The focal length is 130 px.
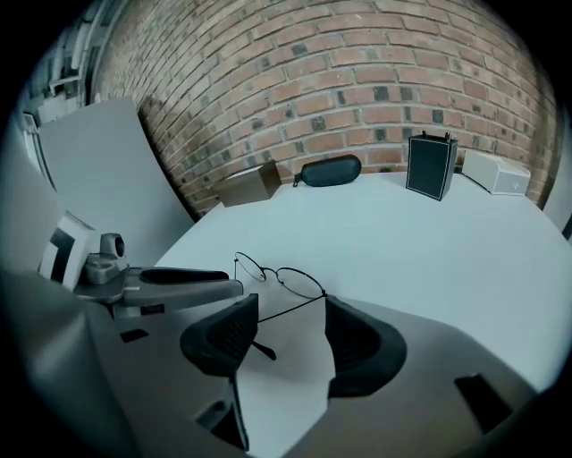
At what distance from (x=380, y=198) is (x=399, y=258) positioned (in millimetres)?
161

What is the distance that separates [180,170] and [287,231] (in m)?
0.725

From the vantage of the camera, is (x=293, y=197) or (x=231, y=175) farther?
(x=231, y=175)

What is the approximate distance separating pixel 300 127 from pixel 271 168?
159 millimetres

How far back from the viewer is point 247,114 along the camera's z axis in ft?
1.157

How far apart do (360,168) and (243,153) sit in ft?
1.315

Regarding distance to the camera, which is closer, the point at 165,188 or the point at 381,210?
the point at 381,210

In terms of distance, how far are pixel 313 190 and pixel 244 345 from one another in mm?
360

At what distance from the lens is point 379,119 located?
271 mm

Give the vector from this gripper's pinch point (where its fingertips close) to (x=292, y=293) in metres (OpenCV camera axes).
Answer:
(0.012, 0.028, 0.053)

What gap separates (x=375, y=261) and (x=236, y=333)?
0.564ft

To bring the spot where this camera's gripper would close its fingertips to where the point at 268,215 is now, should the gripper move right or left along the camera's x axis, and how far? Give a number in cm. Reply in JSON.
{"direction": "left", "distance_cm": 4.3}

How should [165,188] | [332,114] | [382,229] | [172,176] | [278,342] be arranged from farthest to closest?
[172,176] > [165,188] > [332,114] > [382,229] > [278,342]

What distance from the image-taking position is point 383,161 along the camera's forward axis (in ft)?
1.120

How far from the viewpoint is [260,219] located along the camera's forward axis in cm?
32.4

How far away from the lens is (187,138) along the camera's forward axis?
441 millimetres

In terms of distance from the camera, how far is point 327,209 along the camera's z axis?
275 millimetres

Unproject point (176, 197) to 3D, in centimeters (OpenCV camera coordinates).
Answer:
(-61.3, -17.8, 60.0)

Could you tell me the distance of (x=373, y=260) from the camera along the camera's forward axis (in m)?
0.158

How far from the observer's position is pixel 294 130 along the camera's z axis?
359mm

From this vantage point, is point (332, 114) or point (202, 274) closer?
point (202, 274)

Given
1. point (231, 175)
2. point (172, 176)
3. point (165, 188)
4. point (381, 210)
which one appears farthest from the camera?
point (172, 176)

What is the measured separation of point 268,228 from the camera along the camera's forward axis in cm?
28.6

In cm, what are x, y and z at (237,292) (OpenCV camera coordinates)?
(-4.8, 5.8, 11.5)

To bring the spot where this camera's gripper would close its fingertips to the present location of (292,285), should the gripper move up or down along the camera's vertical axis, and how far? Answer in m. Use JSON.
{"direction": "down", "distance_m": 0.020}

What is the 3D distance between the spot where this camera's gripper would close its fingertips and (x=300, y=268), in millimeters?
83

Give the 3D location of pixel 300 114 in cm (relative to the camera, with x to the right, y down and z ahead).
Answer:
(3.5, -34.0, 32.3)
